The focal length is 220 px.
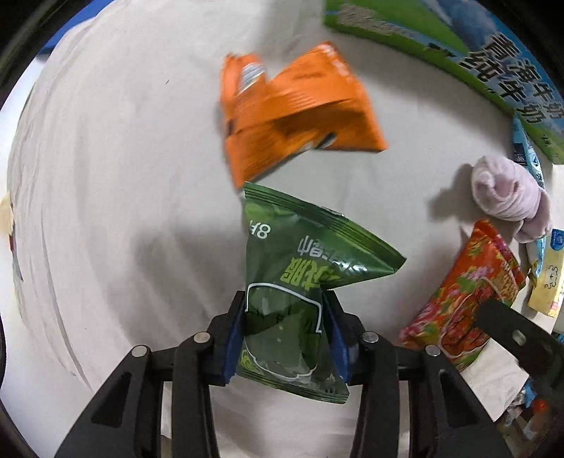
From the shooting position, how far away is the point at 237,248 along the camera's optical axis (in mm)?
126

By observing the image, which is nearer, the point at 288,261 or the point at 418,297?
the point at 288,261

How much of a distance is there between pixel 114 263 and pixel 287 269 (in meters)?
0.147

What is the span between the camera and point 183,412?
0.129 ft

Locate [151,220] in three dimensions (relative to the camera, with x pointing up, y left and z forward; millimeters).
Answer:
(13, 91, 131)

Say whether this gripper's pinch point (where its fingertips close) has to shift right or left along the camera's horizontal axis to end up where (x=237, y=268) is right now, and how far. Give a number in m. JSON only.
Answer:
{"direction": "left", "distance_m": 0.027}

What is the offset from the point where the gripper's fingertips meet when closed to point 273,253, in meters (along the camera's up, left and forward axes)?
(0.027, 0.004, -0.030)

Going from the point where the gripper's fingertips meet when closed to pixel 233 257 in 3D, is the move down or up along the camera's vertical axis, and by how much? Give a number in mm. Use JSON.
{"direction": "up", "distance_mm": 23}

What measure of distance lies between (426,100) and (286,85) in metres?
0.100

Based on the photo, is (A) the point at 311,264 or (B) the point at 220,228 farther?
(B) the point at 220,228

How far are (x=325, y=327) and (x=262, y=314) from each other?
0.030 metres

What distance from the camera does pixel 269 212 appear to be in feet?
0.344

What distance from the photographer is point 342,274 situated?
0.091 metres

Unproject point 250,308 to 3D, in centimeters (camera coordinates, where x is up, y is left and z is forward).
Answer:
(-3.4, 1.5, 9.9)

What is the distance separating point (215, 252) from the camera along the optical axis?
0.418 feet

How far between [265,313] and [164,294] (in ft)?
0.284

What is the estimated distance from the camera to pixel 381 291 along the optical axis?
0.395 ft

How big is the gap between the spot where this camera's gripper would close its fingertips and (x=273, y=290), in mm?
35

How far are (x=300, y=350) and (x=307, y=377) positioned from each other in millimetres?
15

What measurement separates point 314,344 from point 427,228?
3.81 inches

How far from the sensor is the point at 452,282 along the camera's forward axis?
112mm

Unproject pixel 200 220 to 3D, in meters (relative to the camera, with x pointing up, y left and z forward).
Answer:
(0.011, 0.051, 0.127)

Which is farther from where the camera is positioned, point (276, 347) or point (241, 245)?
point (241, 245)

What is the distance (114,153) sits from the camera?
0.128 meters

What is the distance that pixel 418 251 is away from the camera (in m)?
0.116
